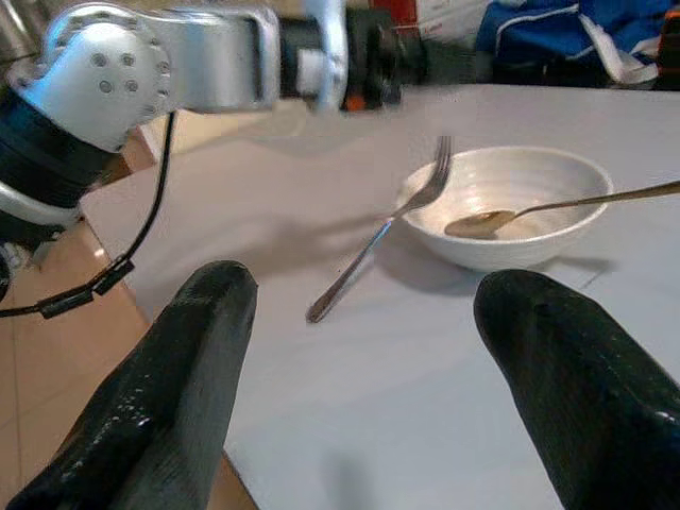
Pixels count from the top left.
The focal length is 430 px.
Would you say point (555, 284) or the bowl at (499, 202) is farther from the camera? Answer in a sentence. As for point (555, 284) and the bowl at (499, 202), the farther away is the bowl at (499, 202).
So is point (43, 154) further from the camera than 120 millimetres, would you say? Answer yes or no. yes
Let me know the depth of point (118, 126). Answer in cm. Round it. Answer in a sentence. In this image, the depth of point (118, 126) is roughly 22 centimetres.
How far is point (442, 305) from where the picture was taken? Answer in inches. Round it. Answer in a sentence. Point (442, 305) lies at roughly 13 inches from the camera.
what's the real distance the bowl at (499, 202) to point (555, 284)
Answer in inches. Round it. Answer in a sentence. A straight line from the bowl at (499, 202) to point (555, 284) would be 13 inches long.
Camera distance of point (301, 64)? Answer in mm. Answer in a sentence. From where the picture was taken, point (301, 64) is about 246 millimetres away.
